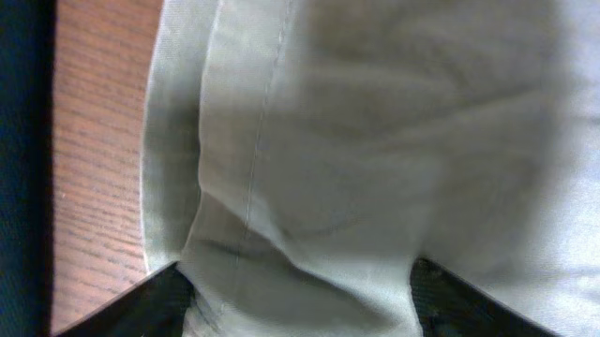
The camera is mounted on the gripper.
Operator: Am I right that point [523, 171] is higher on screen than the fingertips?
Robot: yes
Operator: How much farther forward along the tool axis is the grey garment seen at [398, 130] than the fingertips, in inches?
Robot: 1 inch
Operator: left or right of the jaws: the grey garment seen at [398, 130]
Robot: right
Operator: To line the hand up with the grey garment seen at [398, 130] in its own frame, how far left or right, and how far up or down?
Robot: right: 0.032 m, then up: 0.039 m
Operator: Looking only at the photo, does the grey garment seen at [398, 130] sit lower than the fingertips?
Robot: no
